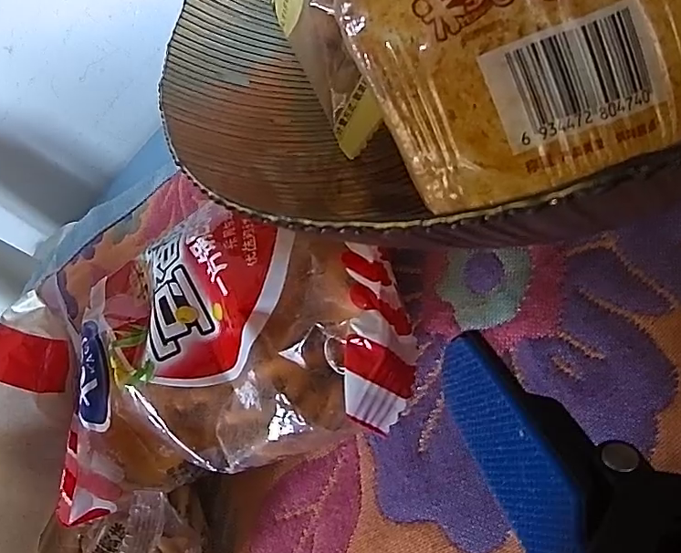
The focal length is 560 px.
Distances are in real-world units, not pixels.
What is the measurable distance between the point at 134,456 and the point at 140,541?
2.5 cm

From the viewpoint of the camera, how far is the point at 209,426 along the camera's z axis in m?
0.140

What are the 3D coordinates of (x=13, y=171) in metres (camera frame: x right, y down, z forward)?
(-0.238, -0.073, 0.356)

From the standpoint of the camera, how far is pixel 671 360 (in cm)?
10.5

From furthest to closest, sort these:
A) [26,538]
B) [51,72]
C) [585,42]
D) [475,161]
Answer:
[51,72], [26,538], [475,161], [585,42]

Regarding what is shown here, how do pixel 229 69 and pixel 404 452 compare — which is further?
pixel 229 69

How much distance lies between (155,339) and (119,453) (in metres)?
0.035

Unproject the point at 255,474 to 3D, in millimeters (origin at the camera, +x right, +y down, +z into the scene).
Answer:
(-24, 62, 168)

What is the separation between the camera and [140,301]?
157 mm

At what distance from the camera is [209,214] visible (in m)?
0.152

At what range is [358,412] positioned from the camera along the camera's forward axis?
0.114 m

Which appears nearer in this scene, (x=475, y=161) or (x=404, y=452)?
(x=475, y=161)

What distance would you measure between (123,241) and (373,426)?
210 millimetres

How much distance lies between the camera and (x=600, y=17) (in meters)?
0.090

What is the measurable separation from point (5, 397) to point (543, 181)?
0.151m

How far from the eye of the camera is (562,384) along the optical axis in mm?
121

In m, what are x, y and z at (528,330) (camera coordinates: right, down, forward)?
(0.046, 0.014, 0.133)

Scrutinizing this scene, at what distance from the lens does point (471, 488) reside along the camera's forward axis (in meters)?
0.123

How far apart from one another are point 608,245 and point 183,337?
108mm

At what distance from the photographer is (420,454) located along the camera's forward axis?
13.6cm

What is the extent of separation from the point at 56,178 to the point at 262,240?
309 millimetres

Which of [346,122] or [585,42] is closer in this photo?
[585,42]

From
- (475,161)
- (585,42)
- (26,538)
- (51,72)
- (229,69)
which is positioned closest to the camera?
(585,42)
